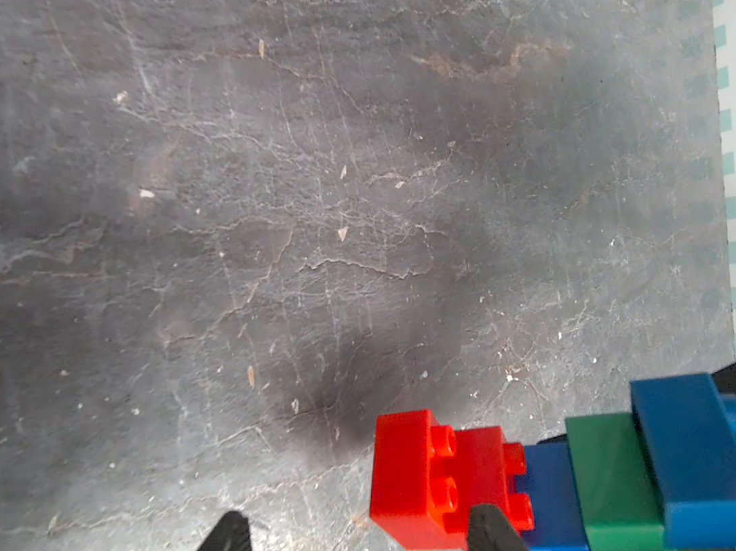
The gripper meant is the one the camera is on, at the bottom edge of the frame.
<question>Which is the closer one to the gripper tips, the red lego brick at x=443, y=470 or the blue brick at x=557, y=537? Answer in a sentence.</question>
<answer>The red lego brick — that one's closer.</answer>
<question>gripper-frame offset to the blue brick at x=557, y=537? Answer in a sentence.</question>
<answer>Measured from the fingertips in the gripper's own frame, the blue brick at x=557, y=537 lies 62 mm to the right, 41 mm down and 29 mm forward.</answer>
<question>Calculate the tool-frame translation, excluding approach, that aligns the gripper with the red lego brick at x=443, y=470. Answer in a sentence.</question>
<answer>It's 29 mm to the right and 29 mm down.</answer>
